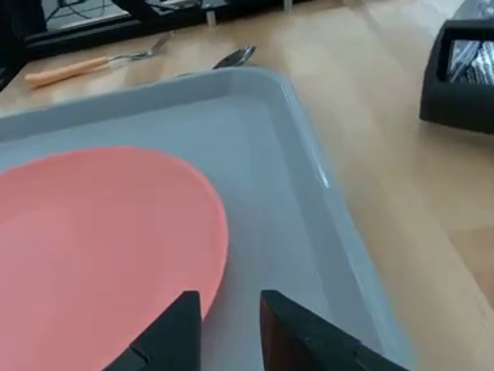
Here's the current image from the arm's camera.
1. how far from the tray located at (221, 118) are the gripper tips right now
about 0.295 meters
